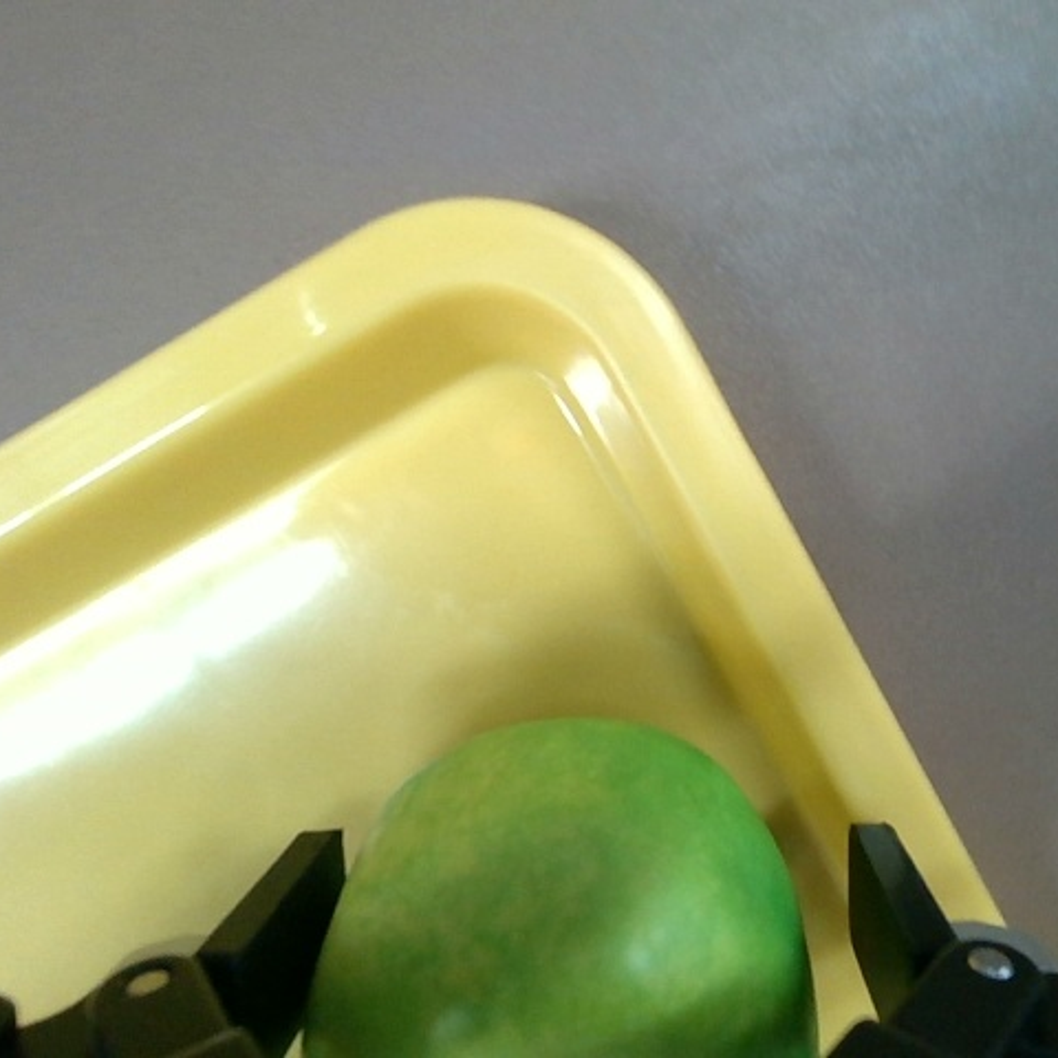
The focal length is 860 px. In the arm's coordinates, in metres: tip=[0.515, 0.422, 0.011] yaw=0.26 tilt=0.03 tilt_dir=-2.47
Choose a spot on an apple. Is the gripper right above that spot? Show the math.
Apple: pixel (565, 902)
Spot straight below the gripper: (605, 809)
Gap right in the image ≈ 0.001 m
Gap up in the image ≈ 0.020 m, after correcting for the viewing angle (in raw pixels, the point is below the landing spot)
Image right, in the arm's axes = (cos(yaw), sin(yaw)) = (cos(0.26), sin(0.26)) = (0.966, 0.257)
Image up, in the arm's axes = (-sin(yaw), cos(yaw)) = (-0.257, 0.966)
Move = gap right × image right + gap up × image up = 0.001 × (0.966, 0.257) + 0.020 × (-0.257, 0.966) = (-0.004, 0.020) m
Goal = tip + move = (0.515, 0.422) + (-0.004, 0.020) = (0.511, 0.442) m
Distance to move = √((-0.004)² + 0.020²) = 0.02040 m
Lined up (within 0.02 m)? 0.02040 ≥ 0.02, so no
